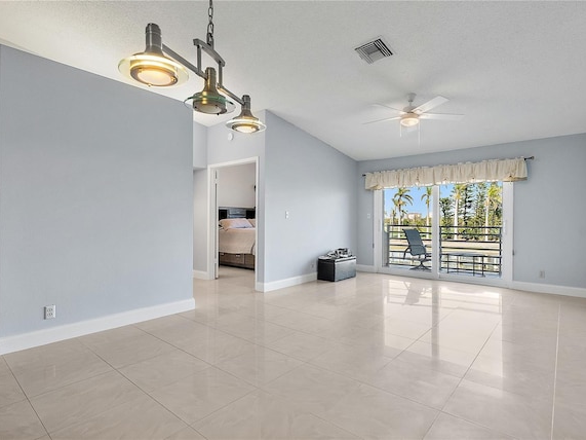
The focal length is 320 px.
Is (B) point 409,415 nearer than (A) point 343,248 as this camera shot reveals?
Yes

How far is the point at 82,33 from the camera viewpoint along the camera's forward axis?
313cm

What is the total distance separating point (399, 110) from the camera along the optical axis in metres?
4.07

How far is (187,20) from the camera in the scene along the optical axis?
9.43ft

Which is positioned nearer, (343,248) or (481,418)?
(481,418)

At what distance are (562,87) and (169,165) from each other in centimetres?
449

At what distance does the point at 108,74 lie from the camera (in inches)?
155

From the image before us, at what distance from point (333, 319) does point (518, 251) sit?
3.58 meters

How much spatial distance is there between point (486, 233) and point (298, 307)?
3.74m

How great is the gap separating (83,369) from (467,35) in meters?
4.09

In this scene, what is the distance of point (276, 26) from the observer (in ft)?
9.55

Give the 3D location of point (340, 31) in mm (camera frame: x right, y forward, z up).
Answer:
(428, 2889, 1701)

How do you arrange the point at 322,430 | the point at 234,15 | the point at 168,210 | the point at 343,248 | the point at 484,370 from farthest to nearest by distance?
the point at 343,248
the point at 168,210
the point at 234,15
the point at 484,370
the point at 322,430

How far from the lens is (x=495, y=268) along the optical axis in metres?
5.49

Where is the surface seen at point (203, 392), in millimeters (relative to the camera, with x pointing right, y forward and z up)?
(-568, 2066, -1096)

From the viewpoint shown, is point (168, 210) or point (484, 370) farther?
point (168, 210)

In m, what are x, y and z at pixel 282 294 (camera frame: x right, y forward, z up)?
(-0.15, 4.73, -1.09)

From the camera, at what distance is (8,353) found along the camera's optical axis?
2703 mm

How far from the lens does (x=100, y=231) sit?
10.6 feet

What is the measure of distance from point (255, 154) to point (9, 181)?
116 inches

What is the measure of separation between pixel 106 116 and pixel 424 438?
3.72 m

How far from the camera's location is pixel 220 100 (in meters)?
2.01

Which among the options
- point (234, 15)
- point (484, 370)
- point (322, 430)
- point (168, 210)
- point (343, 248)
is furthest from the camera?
point (343, 248)
